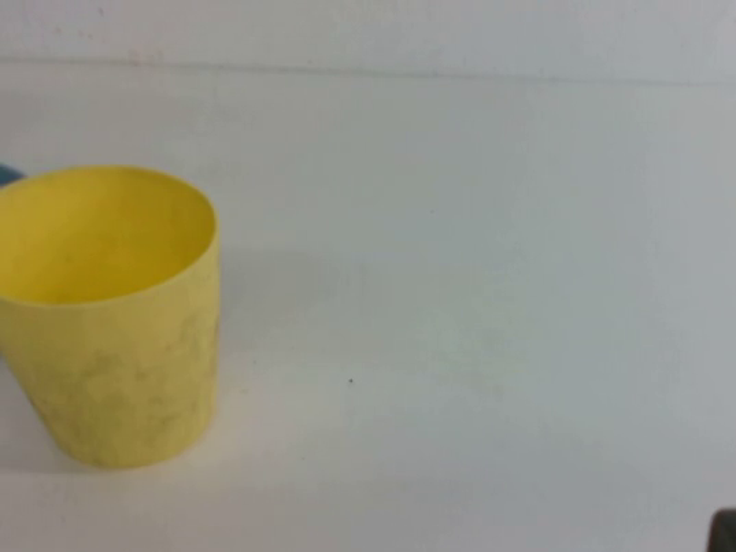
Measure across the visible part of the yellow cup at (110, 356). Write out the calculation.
Actual span ≈ 10.4 cm
Endpoints: (110, 166), (110, 467)
Span in the image = 467 − 166 = 301 px
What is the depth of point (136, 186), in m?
0.29
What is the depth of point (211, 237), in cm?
27.0
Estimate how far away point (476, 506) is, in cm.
29.6
